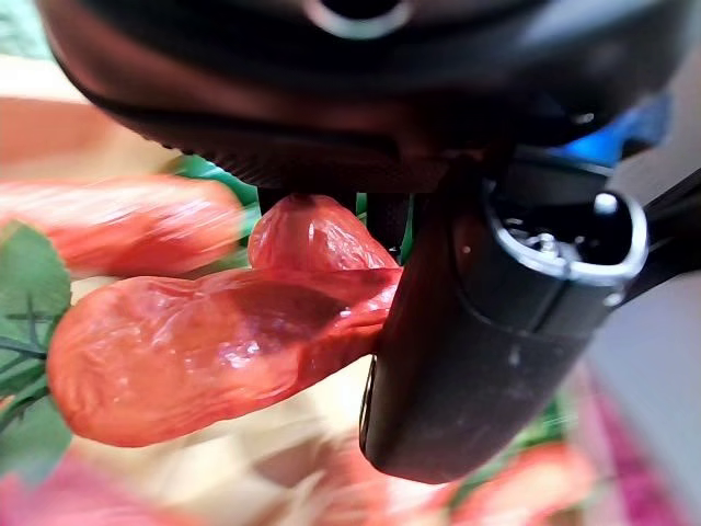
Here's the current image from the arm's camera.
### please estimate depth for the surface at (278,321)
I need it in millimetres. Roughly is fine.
70 mm.

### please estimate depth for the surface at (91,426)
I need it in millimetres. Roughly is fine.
73 mm.

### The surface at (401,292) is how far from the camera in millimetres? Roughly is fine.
65 mm.

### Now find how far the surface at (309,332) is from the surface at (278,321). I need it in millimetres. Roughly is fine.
7 mm.

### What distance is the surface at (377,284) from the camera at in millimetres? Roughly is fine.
84 mm.

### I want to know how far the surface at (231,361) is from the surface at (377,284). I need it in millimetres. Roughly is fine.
37 mm.

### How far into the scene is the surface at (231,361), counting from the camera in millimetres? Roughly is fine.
67 mm.

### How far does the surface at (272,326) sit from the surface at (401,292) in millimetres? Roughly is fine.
28 mm.

